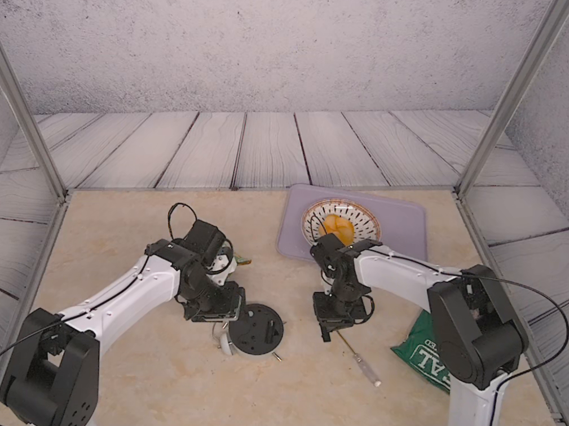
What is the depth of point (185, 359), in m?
0.910
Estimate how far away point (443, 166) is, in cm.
121.7
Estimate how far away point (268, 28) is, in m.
0.921
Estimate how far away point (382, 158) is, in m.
1.192
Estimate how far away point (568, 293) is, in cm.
88.3
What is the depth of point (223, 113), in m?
1.083
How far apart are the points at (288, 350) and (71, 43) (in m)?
0.826
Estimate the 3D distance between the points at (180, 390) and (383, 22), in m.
0.888
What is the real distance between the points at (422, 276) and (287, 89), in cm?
60.8
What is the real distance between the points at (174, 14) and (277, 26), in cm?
22.0
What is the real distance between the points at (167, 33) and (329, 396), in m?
0.841
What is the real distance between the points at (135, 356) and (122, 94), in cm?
61.9
